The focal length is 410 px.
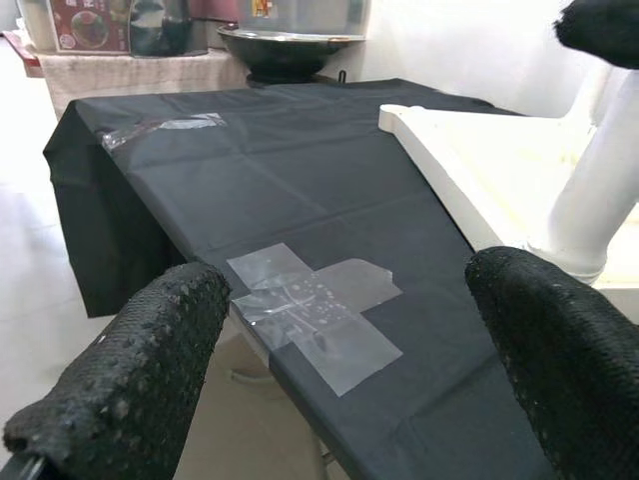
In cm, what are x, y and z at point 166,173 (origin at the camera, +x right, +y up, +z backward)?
(-18.4, 8.0, -48.1)

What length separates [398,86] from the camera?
42.87 inches

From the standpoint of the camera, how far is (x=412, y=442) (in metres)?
0.208

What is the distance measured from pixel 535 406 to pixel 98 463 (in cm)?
7.4

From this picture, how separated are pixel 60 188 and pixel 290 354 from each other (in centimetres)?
74.4

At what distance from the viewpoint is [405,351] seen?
26.6 centimetres

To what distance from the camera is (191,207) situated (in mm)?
420

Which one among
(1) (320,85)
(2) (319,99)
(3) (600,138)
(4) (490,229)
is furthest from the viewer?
(1) (320,85)

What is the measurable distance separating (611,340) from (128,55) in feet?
4.473

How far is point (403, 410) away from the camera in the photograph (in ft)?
0.739

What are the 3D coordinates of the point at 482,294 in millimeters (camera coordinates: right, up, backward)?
(38, -13, -94)

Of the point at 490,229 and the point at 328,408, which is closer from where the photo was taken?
the point at 328,408

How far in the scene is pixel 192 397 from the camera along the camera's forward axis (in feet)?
0.253

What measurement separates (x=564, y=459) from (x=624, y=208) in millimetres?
237

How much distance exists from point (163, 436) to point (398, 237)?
0.349 meters

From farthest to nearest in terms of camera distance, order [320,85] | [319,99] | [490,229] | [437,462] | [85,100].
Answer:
[320,85] > [319,99] > [85,100] > [490,229] > [437,462]

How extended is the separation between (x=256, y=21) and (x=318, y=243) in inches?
39.59

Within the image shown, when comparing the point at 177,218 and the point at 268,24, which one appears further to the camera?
the point at 268,24

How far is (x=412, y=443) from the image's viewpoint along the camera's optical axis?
20.8 cm

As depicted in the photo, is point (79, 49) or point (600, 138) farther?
point (79, 49)

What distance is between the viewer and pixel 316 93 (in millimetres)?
893

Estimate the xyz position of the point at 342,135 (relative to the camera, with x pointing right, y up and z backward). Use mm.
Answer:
(38, 172, -659)

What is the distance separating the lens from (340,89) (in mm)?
972
